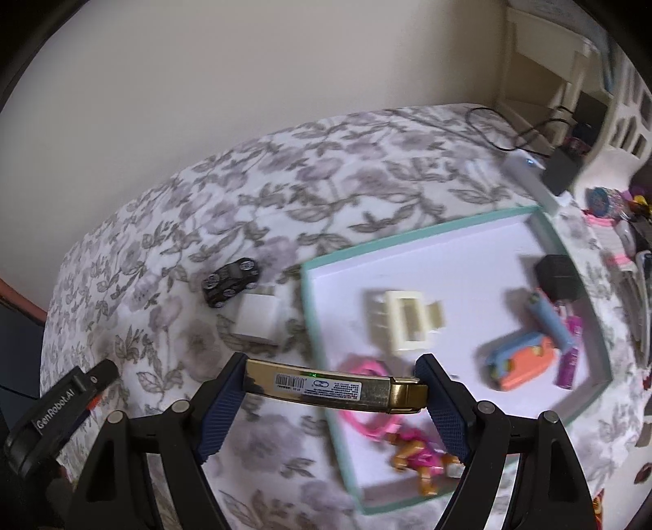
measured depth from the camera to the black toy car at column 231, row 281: 25.1 cm.
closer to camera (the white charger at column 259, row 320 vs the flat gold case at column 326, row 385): The flat gold case.
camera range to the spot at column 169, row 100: 29.3 cm.
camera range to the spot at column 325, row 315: 23.7 cm.
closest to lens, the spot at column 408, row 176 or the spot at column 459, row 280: The spot at column 459, row 280.
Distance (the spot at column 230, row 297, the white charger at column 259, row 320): 6.5 cm.
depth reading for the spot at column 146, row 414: 22.1 cm.
